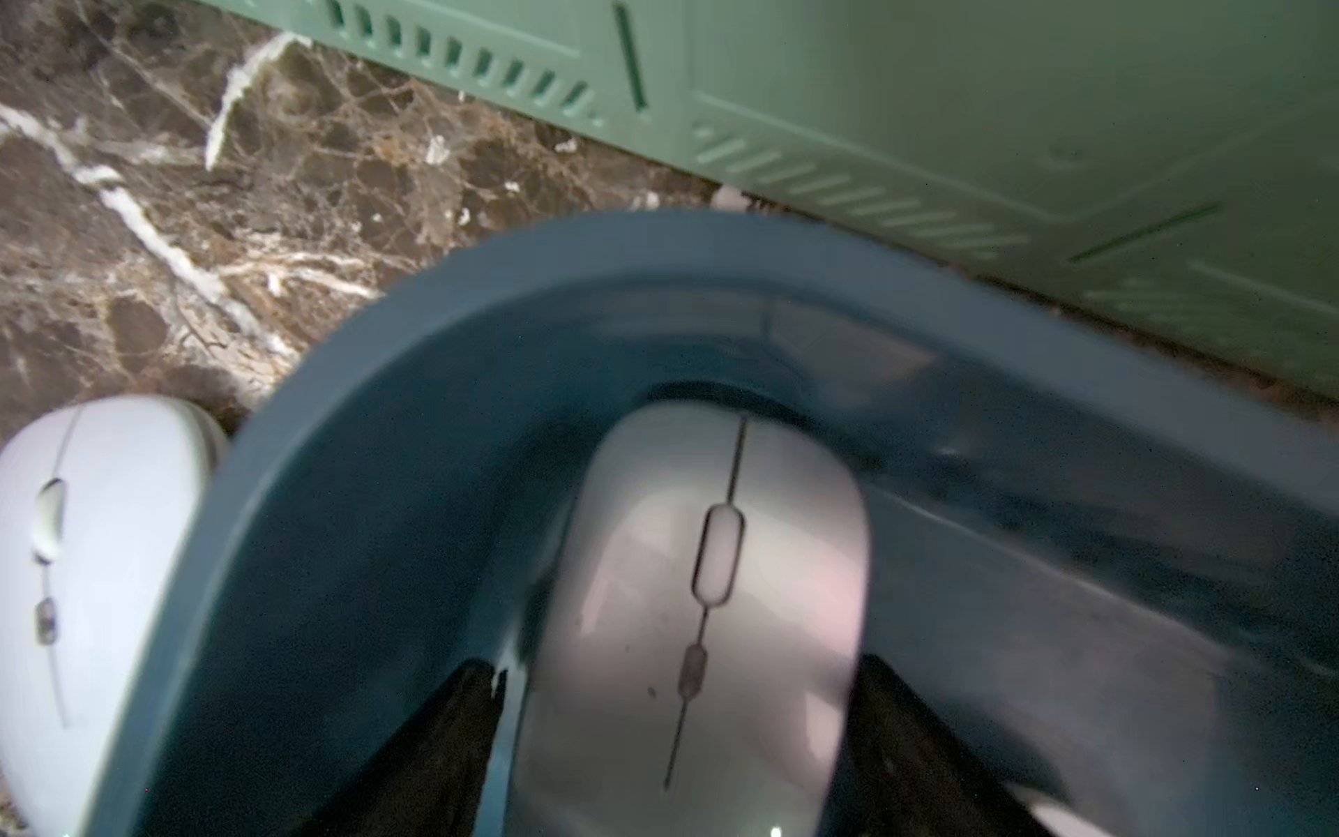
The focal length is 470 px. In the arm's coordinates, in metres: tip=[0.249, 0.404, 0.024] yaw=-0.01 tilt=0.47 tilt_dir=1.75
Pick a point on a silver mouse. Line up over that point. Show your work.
Silver mouse: at (696, 579)
Going straight down, the gripper lands at: (667, 687)
Gap right in the picture ~ 0.007 m
Gap up in the picture ~ 0.026 m
Picture right, in the arm's axes = (cos(yaw), sin(yaw)) = (cos(-0.01), sin(-0.01)) = (1.000, -0.010)
Picture up, in the arm's axes = (-sin(yaw), cos(yaw)) = (0.010, 1.000)
Move = gap right * picture right + gap up * picture up = 0.007 * (1.000, -0.010) + 0.026 * (0.010, 1.000) = (0.007, 0.026) m
Goal = tip + move = (0.249, 0.404) + (0.007, 0.026) = (0.256, 0.430) m
Length of the move = sqrt(0.007**2 + 0.026**2) = 0.027 m
Lined up already (within 0.02 m)? 0.027 >= 0.02, so no
